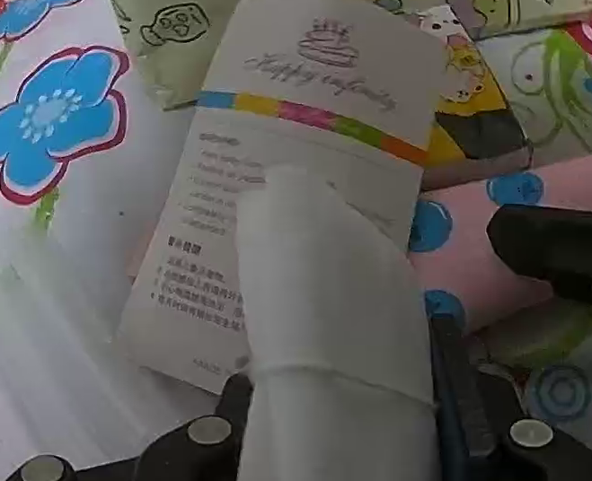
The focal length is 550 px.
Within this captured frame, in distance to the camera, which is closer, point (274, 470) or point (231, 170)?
point (274, 470)

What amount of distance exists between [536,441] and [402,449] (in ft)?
0.07

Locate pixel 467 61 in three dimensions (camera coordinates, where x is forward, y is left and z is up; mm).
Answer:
(167, -55, 58)

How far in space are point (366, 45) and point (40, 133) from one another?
151 mm

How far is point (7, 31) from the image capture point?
28.1cm

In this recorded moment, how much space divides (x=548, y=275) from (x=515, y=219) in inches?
0.67

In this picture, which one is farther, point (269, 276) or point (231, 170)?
point (231, 170)

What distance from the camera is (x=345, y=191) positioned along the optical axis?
134 millimetres

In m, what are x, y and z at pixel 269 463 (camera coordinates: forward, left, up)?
(0.074, 0.004, -0.032)

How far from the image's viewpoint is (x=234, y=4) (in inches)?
6.64

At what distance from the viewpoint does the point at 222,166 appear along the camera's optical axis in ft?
0.45

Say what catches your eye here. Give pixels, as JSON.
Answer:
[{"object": "white cloth pack", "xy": [330, 321]}]

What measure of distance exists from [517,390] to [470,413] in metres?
0.05

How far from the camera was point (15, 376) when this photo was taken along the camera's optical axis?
0.500 ft

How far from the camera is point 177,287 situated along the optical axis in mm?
132

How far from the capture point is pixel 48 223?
18.7cm

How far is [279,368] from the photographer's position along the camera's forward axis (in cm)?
7.9
